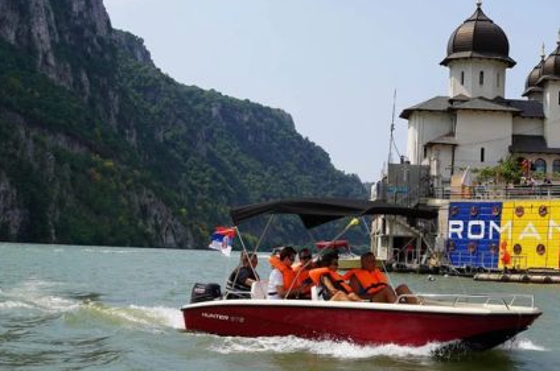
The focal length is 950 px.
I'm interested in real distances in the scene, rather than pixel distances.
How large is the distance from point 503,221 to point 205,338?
35.0m

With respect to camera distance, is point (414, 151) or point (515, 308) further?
point (414, 151)

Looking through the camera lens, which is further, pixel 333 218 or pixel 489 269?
pixel 489 269

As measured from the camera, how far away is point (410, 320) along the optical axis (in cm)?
1600

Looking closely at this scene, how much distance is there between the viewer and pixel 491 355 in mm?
16373

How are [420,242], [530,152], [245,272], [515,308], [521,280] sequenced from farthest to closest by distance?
[530,152] → [420,242] → [521,280] → [245,272] → [515,308]

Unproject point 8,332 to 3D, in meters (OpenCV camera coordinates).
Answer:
(-5.40, 2.93, 19.87)

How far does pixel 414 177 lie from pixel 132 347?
1975 inches

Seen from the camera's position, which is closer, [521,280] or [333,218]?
[333,218]

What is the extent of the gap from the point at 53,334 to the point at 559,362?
1014 centimetres

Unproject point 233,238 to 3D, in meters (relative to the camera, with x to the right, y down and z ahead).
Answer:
(-1.16, 1.34, 24.53)

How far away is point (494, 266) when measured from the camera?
51.5m

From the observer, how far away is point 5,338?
18.7m

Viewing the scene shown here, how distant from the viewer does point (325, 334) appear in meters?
17.2

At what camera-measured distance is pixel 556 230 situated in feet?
159

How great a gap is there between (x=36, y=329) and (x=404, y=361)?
8650 millimetres

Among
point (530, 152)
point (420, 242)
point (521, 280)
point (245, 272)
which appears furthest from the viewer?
point (530, 152)

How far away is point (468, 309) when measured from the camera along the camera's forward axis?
15.6 meters

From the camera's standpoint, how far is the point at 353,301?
16.7 metres

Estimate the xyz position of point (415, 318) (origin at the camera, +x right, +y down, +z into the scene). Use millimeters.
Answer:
(2299, 2260, 15946)

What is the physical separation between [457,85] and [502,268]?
95.3 feet

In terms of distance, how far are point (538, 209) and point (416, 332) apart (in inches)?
1401

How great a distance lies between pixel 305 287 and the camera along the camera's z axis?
18580 millimetres
